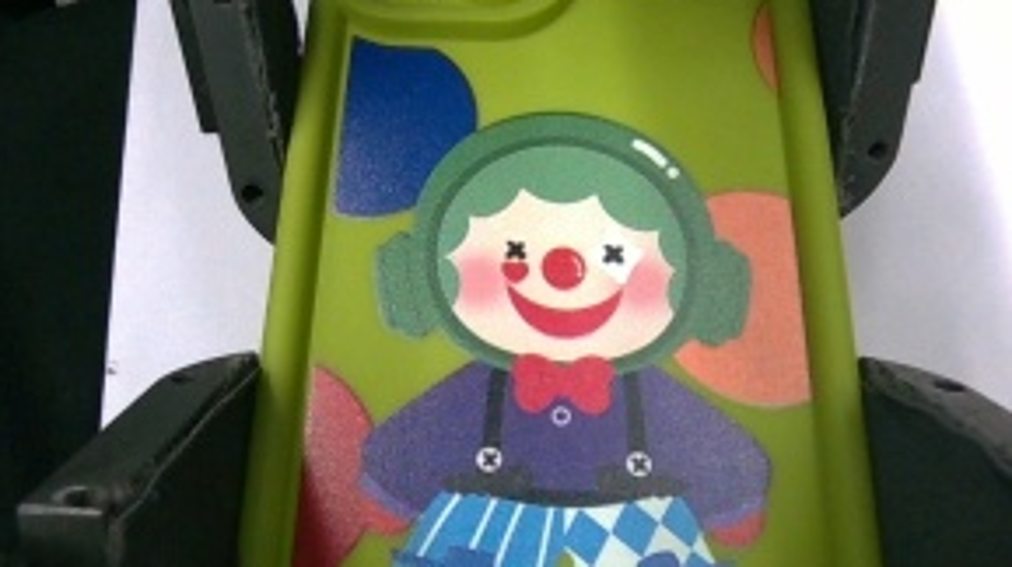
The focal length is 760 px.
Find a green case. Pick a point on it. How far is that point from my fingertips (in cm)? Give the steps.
Where the fingertips would meet: pixel (535, 397), depth ~ 11.2 cm
Green case: pixel (562, 540), depth ~ 7.9 cm
Ahead = object depth - fingertip depth = 7.9 - 11.2 = -3.3 cm
Right of the fingertips ~ 0.0 cm
Down from the fingertips ~ 1.3 cm
Total distance = sqrt(ahead**2 + right**2 + down**2) = sqrt((-3.3)**2 + 0.0**2 + 1.3**2) = 3.5 cm
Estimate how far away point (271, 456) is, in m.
0.081
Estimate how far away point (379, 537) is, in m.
0.079
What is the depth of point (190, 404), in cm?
7.4
